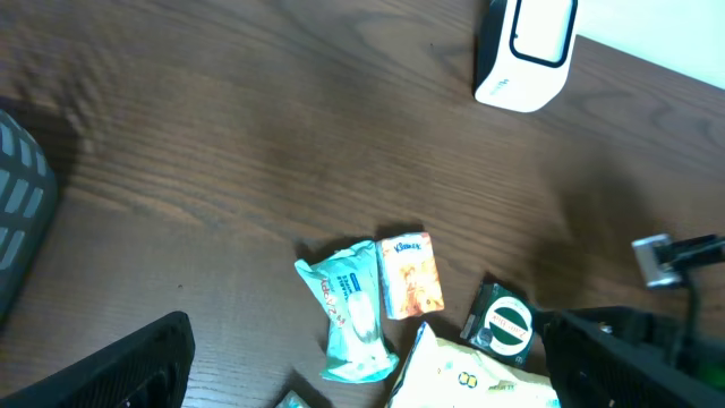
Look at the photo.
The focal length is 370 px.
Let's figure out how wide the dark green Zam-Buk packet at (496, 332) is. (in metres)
Something like 0.06 metres.
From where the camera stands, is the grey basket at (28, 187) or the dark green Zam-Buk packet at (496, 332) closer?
Going with the grey basket.
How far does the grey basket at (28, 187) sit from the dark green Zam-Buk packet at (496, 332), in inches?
Close to 15 inches.
